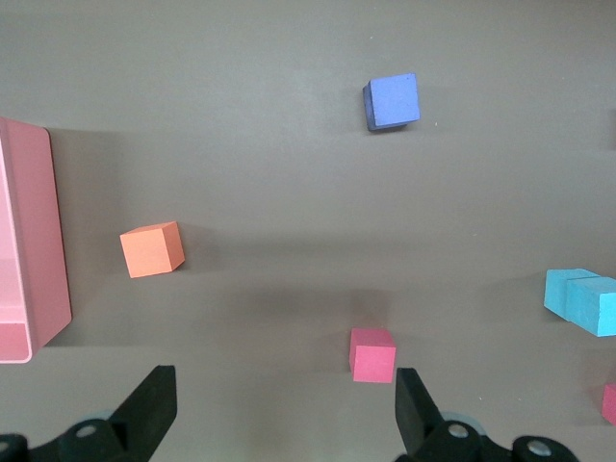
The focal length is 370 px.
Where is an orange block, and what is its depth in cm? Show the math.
Location: (152, 247)
Endpoints: (125, 256), (181, 244)
Size in the image = √((181 - 125)² + (256 - 244)²) = 57 px
True size ≈ 7.8 cm
Depth = focal length · true size / size in the image = 370 · 7.8 / 57 = 50.6 cm
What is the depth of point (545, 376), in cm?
62.6
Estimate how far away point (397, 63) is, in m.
0.525
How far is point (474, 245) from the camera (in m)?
0.579
